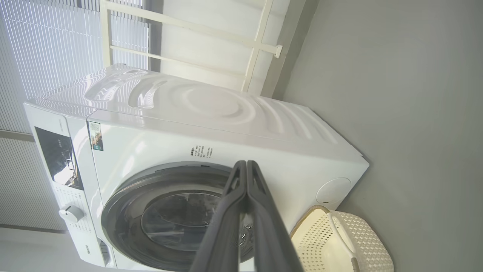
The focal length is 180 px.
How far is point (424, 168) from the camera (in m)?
0.353
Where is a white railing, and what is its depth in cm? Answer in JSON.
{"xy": [257, 42], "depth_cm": 97.6}
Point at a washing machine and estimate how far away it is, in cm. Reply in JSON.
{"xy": [145, 134], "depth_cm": 36.0}
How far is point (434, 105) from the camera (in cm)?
35.1
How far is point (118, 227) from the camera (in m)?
0.449
